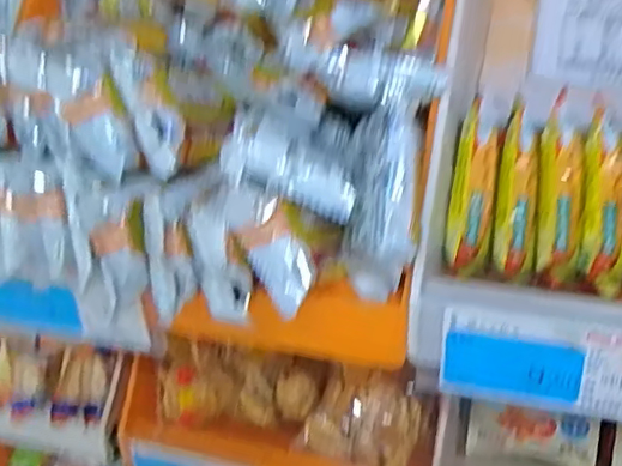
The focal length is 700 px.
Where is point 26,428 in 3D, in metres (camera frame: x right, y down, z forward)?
(-0.197, 0.136, 0.504)

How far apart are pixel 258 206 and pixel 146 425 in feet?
0.910

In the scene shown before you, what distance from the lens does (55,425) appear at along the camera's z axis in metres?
0.494

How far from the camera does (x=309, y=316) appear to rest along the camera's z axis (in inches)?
11.68

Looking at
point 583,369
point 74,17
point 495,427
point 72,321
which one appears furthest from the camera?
point 495,427

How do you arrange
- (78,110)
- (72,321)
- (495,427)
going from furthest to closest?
(495,427) → (72,321) → (78,110)

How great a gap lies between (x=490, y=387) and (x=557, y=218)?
7.9 cm

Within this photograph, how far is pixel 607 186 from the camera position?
0.963 feet

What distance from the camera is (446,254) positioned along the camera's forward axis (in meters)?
0.308

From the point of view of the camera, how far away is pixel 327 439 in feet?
1.462

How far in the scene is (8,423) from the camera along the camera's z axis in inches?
19.88

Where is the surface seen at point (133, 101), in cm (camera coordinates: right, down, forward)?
(-7.3, -5.4, 29.6)

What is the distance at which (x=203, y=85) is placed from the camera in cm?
32.0

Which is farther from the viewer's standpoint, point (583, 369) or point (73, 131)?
point (73, 131)

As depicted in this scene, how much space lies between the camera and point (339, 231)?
288 millimetres

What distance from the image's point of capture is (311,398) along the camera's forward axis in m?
0.477

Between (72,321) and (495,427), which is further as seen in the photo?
(495,427)

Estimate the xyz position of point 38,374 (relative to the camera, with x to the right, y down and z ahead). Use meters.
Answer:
(-0.190, 0.100, 0.509)

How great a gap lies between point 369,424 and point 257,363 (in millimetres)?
94

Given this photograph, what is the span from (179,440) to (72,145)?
0.263 meters

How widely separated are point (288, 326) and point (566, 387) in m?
0.114

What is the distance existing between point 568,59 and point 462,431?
0.263 m

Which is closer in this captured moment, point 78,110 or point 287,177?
point 287,177
